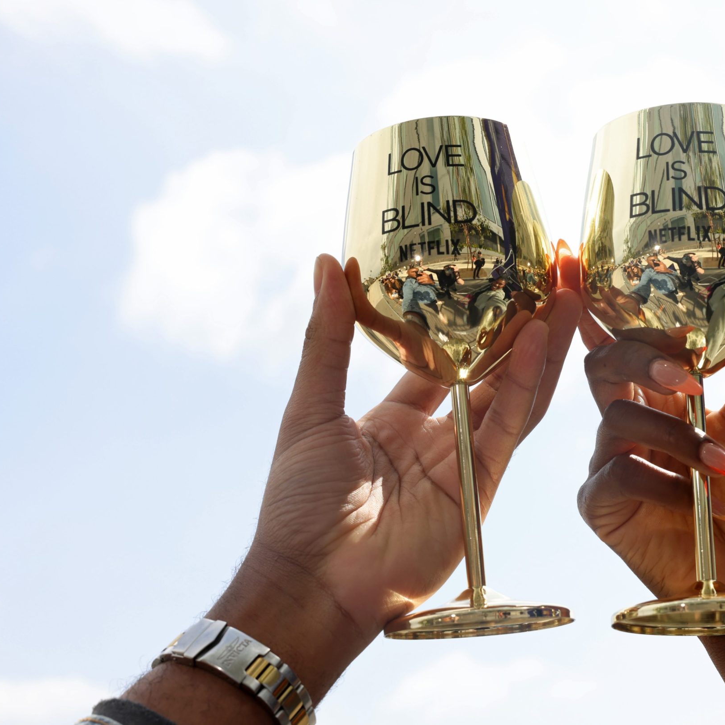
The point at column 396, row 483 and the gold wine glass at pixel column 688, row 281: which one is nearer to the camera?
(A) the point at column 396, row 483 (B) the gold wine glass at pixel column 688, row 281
(B) the gold wine glass at pixel column 688, row 281

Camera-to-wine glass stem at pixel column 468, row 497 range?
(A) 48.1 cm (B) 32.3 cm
(A) 48.1 cm

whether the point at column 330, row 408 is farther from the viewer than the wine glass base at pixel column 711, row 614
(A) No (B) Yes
(B) Yes

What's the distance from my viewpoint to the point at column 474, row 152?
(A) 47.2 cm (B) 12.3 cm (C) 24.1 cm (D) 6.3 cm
(A) 47.2 cm

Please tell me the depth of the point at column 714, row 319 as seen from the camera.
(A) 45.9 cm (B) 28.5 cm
(A) 45.9 cm

